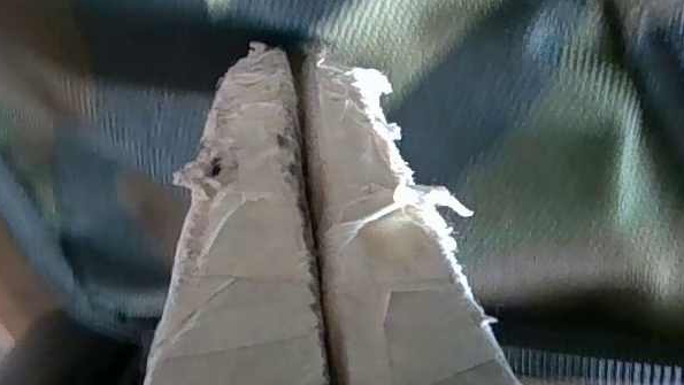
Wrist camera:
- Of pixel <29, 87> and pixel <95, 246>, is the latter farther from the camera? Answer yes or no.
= Yes.
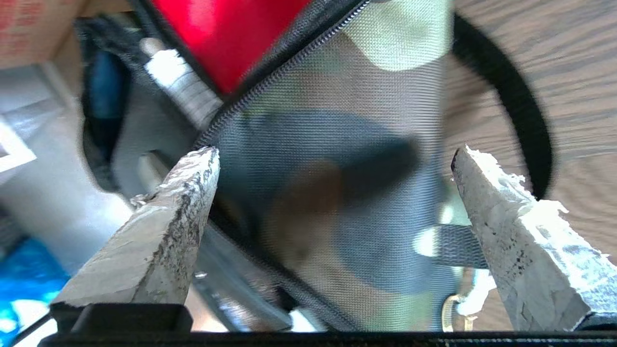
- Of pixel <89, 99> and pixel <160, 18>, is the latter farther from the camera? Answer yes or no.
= No.
